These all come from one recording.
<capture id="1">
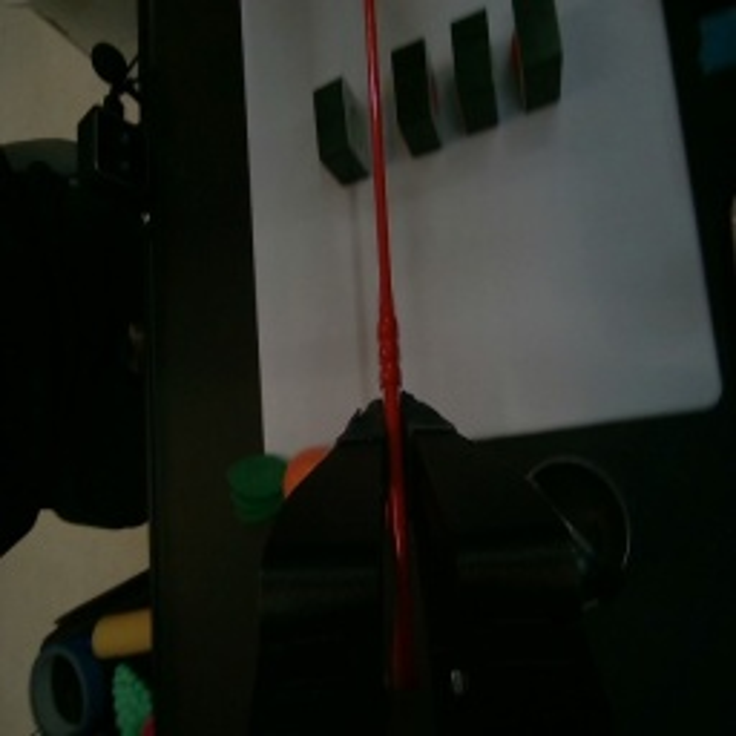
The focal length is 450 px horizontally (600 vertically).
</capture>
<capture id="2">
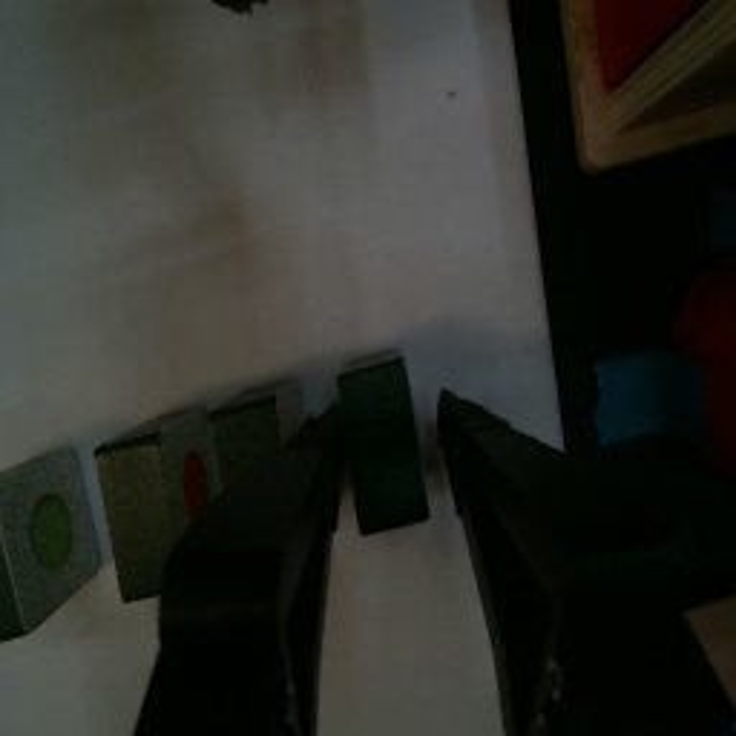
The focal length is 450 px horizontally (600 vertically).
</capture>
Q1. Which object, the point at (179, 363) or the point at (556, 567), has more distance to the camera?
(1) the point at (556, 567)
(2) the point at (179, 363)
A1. 2

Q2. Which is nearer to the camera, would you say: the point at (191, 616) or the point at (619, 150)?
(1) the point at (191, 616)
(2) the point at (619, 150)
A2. 1

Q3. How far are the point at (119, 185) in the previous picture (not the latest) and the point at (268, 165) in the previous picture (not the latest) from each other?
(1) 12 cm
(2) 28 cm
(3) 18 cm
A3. 1

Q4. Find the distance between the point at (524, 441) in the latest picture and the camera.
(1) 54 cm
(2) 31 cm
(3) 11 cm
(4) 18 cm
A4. 3

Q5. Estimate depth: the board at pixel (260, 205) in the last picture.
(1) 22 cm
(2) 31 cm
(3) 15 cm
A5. 3

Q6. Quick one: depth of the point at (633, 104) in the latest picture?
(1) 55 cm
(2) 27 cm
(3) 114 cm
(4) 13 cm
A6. 4

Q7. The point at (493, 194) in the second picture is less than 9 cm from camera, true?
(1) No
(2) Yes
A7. 1

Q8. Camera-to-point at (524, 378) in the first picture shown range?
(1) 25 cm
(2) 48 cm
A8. 1

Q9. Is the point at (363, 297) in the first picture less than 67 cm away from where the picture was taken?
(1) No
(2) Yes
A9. 2

